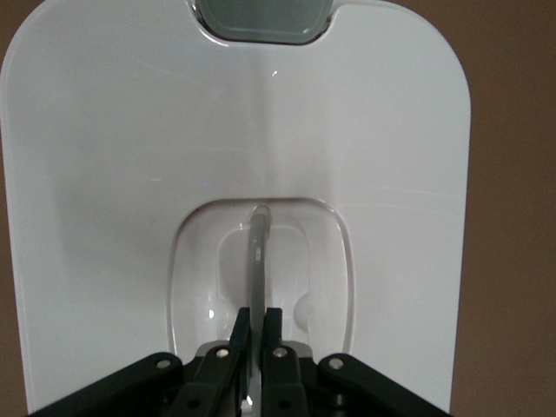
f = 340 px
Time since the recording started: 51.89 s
Prompt: For this image, is the camera closer to the thin grey handle at (258, 261) or not, when compared with the surface at (528, 94)? Format: JSON
Response: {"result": true}

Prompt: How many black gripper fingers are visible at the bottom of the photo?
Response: There are two black gripper fingers.

Prompt: Distance of the surface at (463, 105) from the lens? Use centimetres. Format: JSON
Response: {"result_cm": 19.3}

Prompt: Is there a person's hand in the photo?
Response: No, there isn't.

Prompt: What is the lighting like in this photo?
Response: Rather dim, with a few small reflections.

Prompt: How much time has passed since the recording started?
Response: 51.89 seconds

